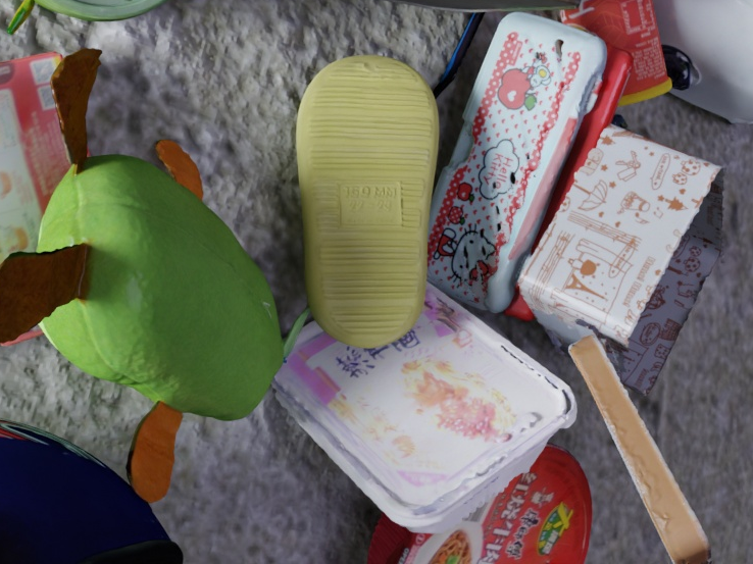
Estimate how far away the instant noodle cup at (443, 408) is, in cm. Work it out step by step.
Edge pixels: (310, 323), (489, 500)
True size ≈ 15.9 cm
Size in the image = √((489 - 310)² + (500 - 323)²) = 252 px
Focal length ≈ 940 px
Distance = focal length · true size / size in the image = 940 · 15.9 / 252 = 59.3 cm
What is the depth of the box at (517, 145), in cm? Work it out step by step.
Edge pixels: (566, 24), (453, 298)
True size ≈ 20.9 cm
Size in the image = √((566 - 453)² + (298 - 24)²) = 296 px
Distance = focal length · true size / size in the image = 940 · 20.9 / 296 = 66.4 cm
